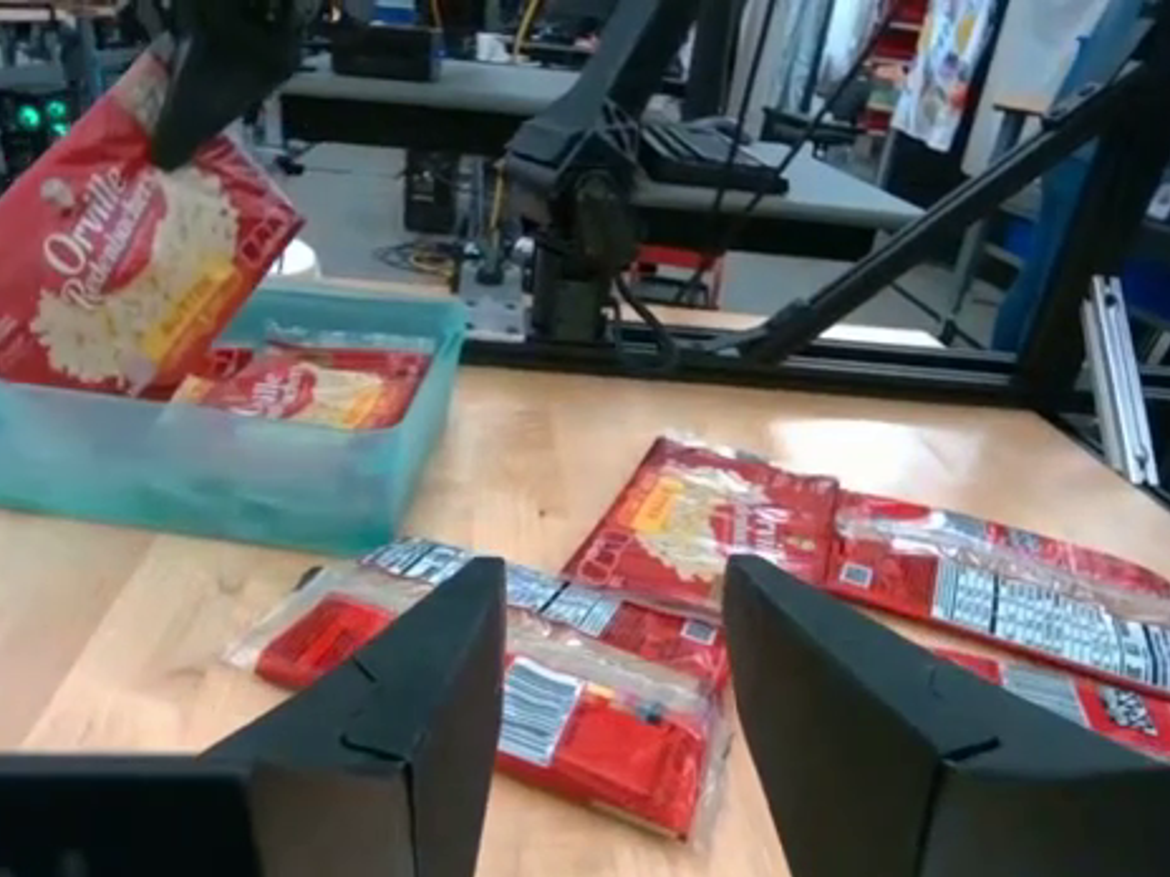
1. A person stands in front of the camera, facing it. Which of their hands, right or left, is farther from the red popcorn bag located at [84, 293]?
left
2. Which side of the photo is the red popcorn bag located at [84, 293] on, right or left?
left
